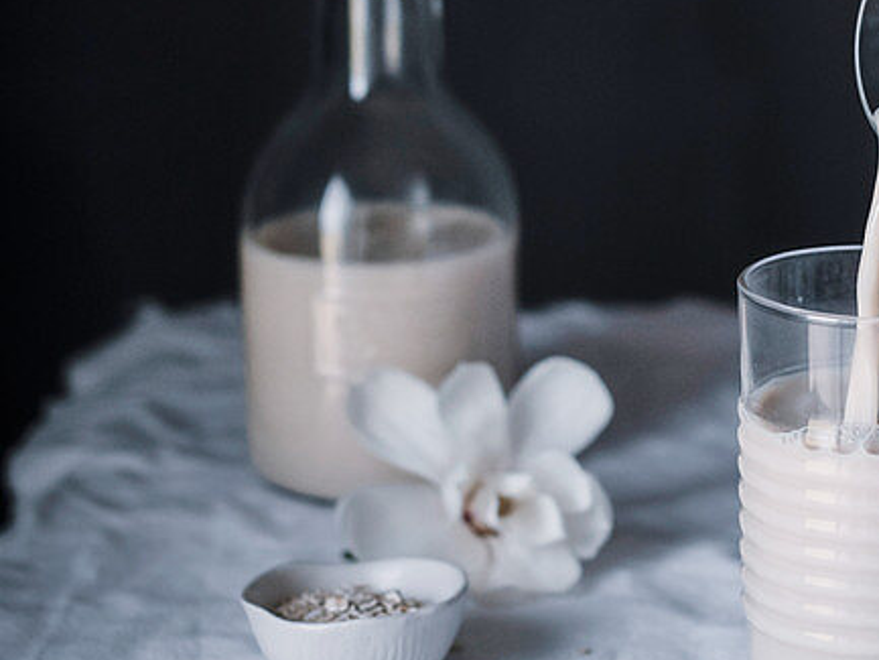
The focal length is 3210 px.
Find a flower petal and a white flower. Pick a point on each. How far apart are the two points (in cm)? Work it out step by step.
Flower petal: pixel (404, 526), depth ≈ 93.8 cm
White flower: pixel (484, 474), depth ≈ 95.1 cm
Difference in the image plane ≈ 2.6 cm
Depth difference = 95.1 − 93.8 = 1.3 cm
Straight-line distance = √(difference in the image plane² + depth difference²) = √(2.6² + 1.3²) = 2.9 cm
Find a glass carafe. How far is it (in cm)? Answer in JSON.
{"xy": [370, 175], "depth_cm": 100.9}
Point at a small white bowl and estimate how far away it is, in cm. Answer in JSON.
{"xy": [360, 636], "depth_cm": 85.7}
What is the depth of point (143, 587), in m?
0.938
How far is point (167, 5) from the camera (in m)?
1.345
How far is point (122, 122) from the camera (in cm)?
135.4
